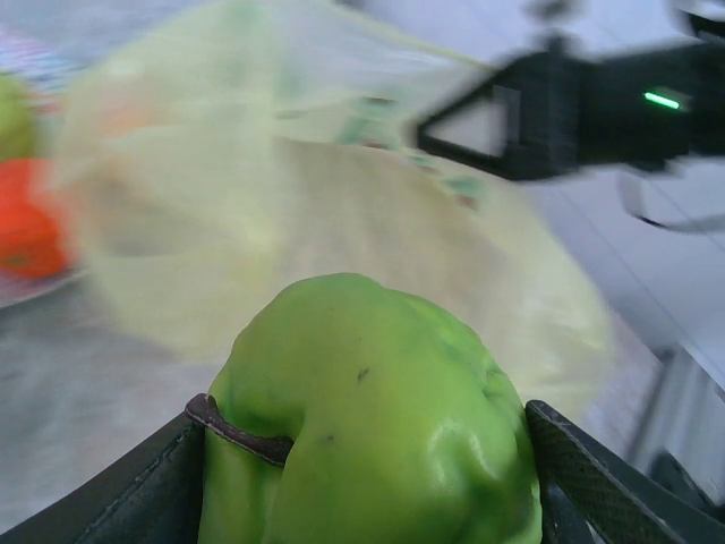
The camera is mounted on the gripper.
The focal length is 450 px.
[request] Find the distance between the spot at (653, 370) and the camera. Measure in cm.
[reply] Approximately 54.5 cm.
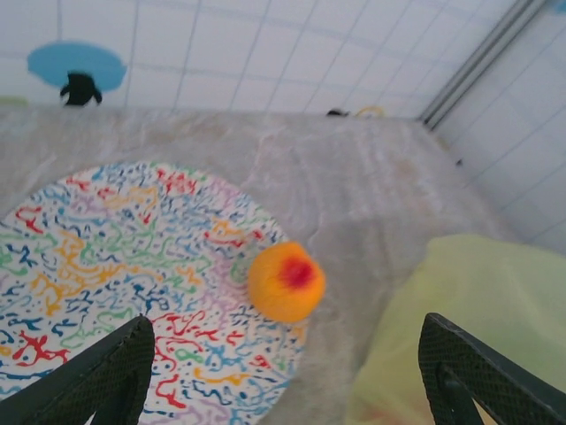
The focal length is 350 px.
[request] Find the distance between the patterned plate near (106, 257) and the camera. Measure in cm.
[reply] Approximately 27.9 cm.
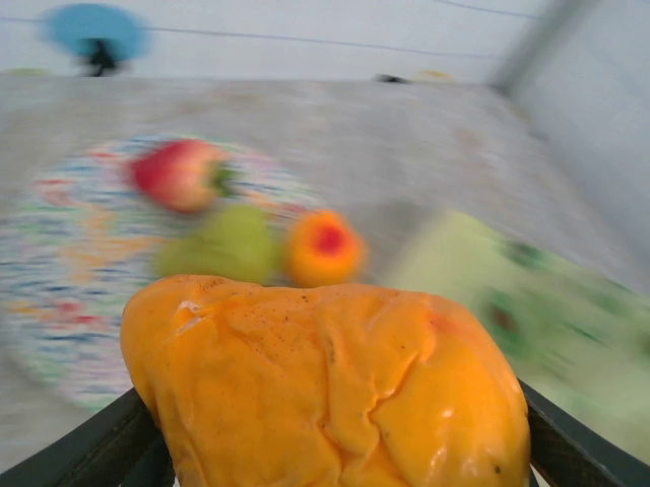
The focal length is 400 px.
[request] Find the distance between the green toy fruit near (229, 244) and the camera. Measure in cm.
[reply] Approximately 26.3 cm.
